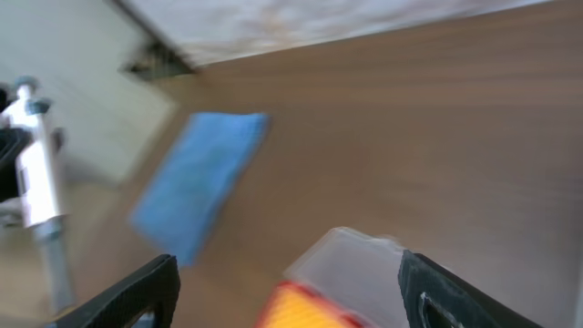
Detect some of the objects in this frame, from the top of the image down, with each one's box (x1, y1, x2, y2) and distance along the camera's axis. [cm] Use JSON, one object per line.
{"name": "blue cloth", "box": [131, 113, 268, 266], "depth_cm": 60.9}
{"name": "clear plastic container", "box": [285, 228, 409, 328], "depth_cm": 32.0}

